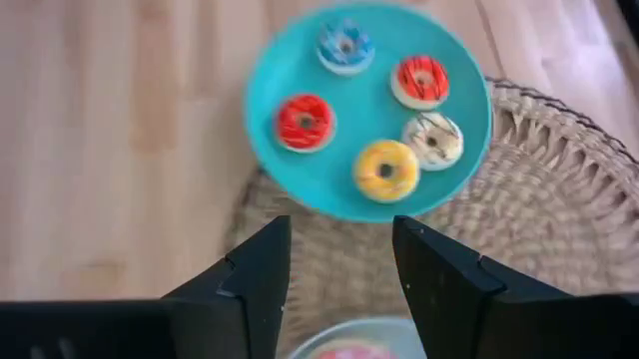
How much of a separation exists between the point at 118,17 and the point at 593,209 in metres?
0.482

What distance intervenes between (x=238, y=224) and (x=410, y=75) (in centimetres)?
19.2

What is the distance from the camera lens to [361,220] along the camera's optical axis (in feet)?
0.817

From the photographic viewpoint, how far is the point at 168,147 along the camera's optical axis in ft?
0.957

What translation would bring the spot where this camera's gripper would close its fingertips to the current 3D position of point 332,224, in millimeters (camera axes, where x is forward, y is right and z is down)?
(156, 2, 20)

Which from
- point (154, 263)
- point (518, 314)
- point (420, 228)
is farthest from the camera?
point (154, 263)

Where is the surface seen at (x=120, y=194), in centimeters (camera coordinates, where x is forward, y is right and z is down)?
(28.0, -17.1, 1.5)

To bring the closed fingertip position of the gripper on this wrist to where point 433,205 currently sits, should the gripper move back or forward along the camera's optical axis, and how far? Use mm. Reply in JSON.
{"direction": "forward", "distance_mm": 140}

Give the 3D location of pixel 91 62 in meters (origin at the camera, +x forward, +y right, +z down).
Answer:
(0.318, -0.224, -0.114)

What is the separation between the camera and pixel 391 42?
29.6 cm

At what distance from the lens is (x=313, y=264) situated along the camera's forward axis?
25.8 cm

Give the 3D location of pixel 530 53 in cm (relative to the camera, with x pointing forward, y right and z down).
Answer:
(31.5, 20.9, -12.2)

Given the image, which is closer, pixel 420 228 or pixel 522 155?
pixel 420 228

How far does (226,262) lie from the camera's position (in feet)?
0.237

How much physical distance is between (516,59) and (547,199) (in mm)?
141

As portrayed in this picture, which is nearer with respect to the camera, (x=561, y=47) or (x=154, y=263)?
(x=154, y=263)

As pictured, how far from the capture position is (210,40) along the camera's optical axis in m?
0.323

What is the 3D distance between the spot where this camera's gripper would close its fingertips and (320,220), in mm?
158

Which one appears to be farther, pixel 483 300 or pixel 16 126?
pixel 16 126

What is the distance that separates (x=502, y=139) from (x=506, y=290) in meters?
0.265

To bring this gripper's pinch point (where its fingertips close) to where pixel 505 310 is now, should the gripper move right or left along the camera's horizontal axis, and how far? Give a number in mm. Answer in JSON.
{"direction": "right", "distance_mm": 23}

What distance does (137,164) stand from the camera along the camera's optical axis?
287mm

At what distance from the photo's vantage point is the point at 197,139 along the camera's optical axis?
0.293 metres

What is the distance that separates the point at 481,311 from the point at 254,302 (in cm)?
4.5

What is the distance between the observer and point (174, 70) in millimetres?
314

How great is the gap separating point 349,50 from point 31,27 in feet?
1.072

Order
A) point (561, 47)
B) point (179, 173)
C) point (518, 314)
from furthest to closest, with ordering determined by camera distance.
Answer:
point (561, 47), point (179, 173), point (518, 314)
